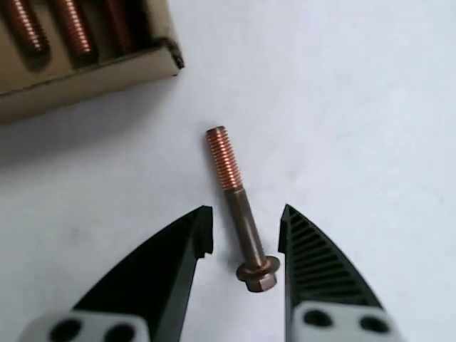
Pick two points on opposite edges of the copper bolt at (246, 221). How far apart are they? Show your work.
Physical span ≈ 7.4 cm
Opposite edges: (227, 133), (263, 292)
Span in pixels = √((263 - 227)² + (292 - 133)²) = 163 px
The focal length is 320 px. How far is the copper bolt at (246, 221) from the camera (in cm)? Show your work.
Depth = focal length · physical span / span in pixels = 320 · 7.4 / 163 = 14.5 cm
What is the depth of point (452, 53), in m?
0.151
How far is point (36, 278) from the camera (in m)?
0.151
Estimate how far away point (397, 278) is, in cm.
16.4
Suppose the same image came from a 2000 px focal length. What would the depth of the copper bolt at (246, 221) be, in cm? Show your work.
Depth = focal length · physical span / span in pixels = 2000 · 7.4 / 163 = 90.8 cm
